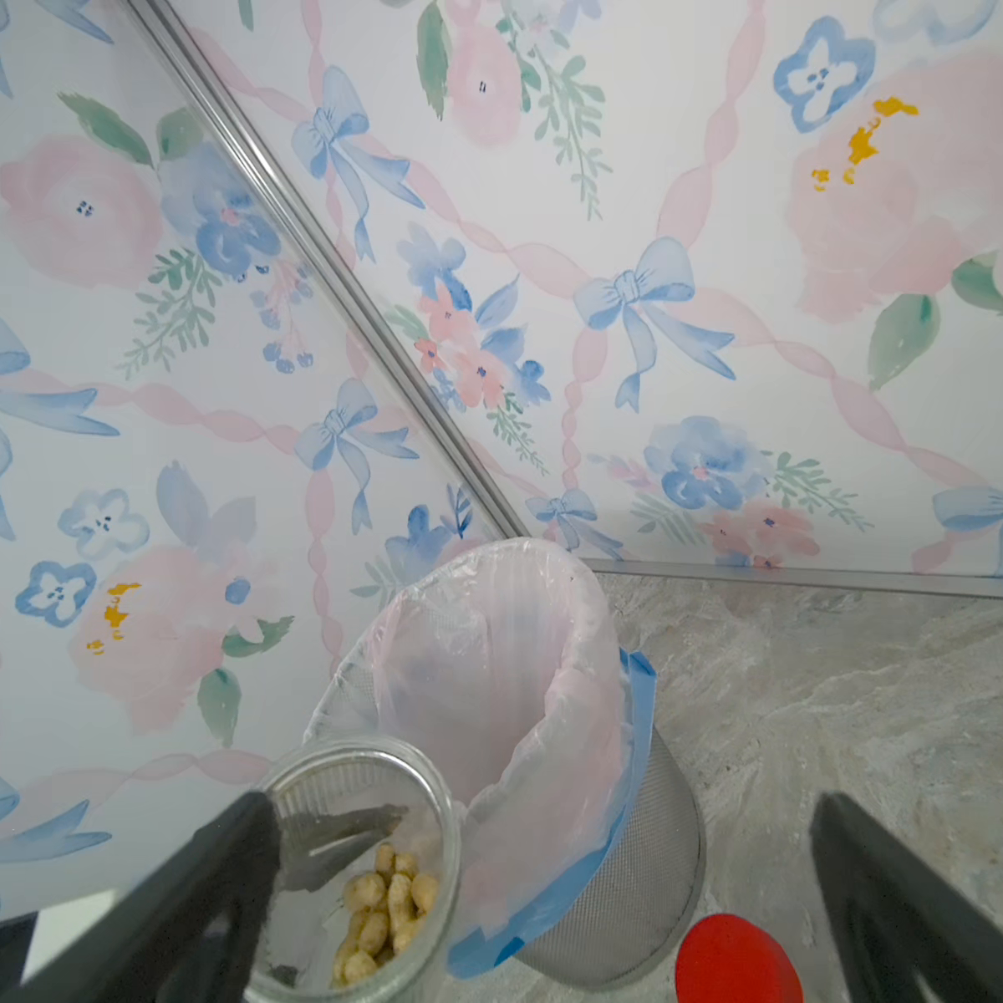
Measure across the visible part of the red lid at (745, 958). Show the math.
Physical size ~ 6.5 cm
Edge pixels: (678, 958), (787, 958)
Size in the image = 787 - 678 = 109 px
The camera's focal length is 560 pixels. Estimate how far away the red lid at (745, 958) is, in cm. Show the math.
Depth = focal length * physical size / size in the image = 560 * 6.5 / 109 = 33.4 cm
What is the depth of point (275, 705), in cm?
71.1
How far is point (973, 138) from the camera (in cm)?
38.0
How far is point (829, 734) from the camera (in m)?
0.533
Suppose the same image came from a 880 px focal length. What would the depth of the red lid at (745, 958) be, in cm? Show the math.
Depth = focal length * physical size / size in the image = 880 * 6.5 / 109 = 52.5 cm
